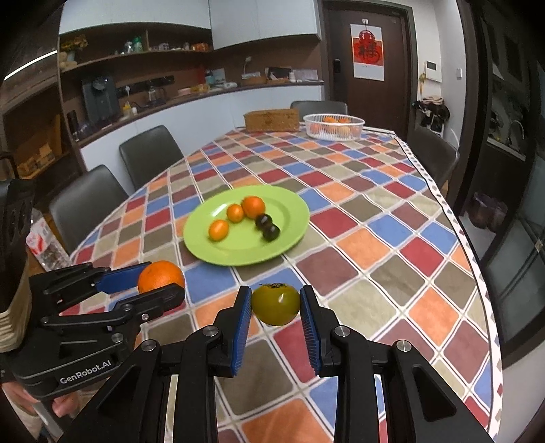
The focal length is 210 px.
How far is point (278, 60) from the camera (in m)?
1.59
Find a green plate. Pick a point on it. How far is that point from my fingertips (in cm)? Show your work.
Where the fingertips would meet: pixel (277, 292), depth: about 12.9 cm
Green plate: pixel (245, 245), depth: about 32.6 cm
Forward = object depth - fingertip depth = 32.6 - 12.9 = 19.7 cm
Right of the fingertips: about -4.9 cm
Down from the fingertips: about -2.0 cm
Distance = sqrt(forward^2 + right^2 + down^2) = sqrt(19.7^2 + (-4.9)^2 + (-2.0)^2) = 20.4 cm
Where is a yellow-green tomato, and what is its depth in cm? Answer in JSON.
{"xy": [275, 302], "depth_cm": 11.0}
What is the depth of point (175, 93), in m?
1.51
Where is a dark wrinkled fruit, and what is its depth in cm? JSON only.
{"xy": [271, 231], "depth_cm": 31.2}
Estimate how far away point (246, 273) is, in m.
0.29
